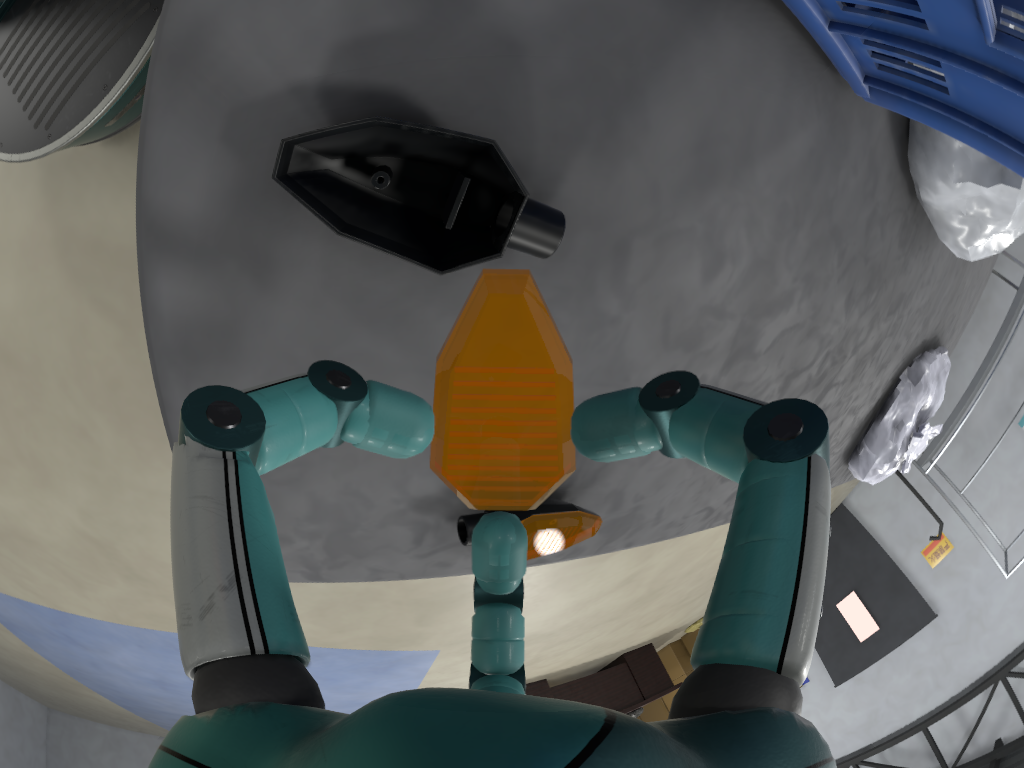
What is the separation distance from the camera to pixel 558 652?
3.251 m

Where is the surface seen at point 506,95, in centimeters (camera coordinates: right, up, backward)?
(-0.2, 10.1, -12.2)

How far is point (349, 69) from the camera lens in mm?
101

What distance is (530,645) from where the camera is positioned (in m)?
2.800

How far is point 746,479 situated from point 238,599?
0.085 metres

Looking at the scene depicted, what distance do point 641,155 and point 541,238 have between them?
65 millimetres

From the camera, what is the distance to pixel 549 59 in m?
0.117

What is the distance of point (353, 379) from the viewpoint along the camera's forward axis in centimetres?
10.4

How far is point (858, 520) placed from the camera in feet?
12.943

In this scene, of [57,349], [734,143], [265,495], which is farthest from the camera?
[57,349]

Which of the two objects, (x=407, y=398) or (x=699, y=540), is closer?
(x=407, y=398)

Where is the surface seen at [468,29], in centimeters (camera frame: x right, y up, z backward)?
(-1.4, 11.7, -10.3)

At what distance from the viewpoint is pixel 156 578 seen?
115.9cm

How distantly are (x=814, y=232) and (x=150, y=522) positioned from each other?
5.657 ft

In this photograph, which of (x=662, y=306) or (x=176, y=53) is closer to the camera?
(x=176, y=53)

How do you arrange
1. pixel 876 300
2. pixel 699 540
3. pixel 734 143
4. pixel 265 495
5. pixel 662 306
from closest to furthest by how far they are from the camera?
pixel 265 495 < pixel 734 143 < pixel 662 306 < pixel 876 300 < pixel 699 540

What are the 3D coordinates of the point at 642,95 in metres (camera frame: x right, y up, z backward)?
(0.052, 0.115, -0.133)

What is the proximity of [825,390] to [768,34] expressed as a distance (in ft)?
1.112

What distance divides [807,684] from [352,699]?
240.52 inches

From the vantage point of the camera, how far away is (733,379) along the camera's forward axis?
0.265 meters

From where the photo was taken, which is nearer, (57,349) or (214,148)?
(214,148)

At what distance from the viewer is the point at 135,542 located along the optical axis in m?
1.018

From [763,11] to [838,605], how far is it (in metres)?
6.465
